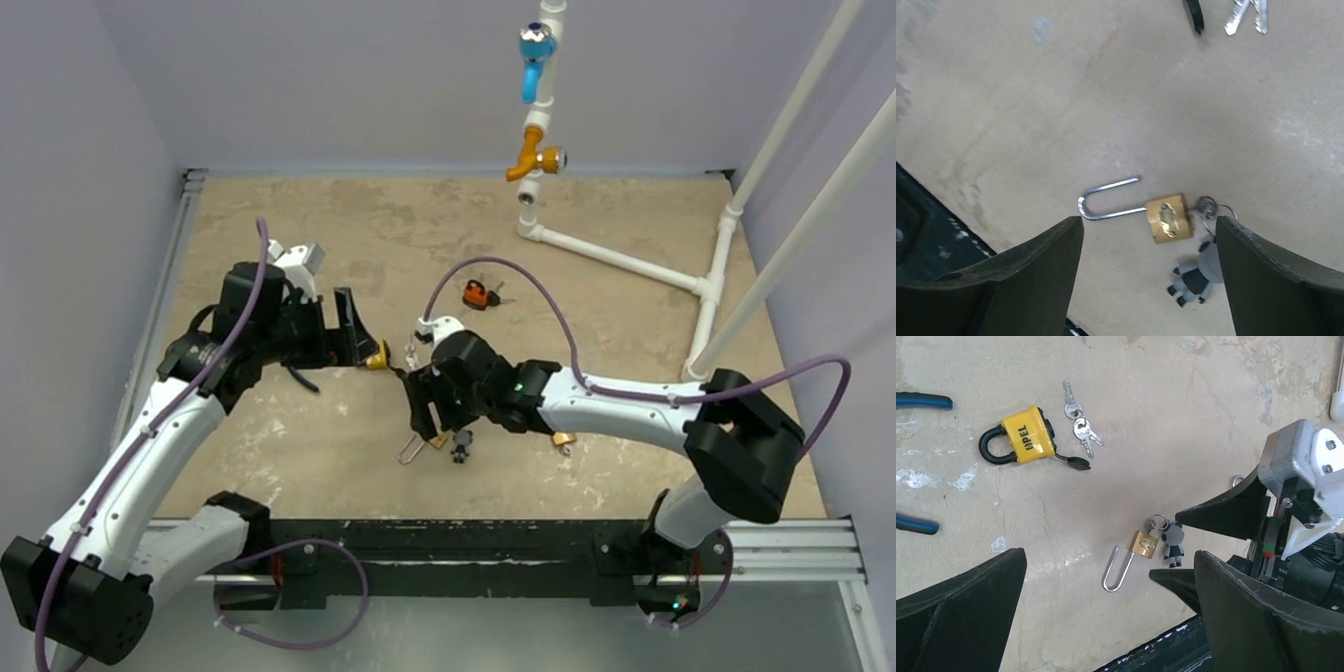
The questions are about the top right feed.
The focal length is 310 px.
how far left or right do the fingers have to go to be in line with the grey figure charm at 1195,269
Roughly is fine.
3 cm right.

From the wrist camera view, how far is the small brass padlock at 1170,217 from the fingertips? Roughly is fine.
Around 6 cm.

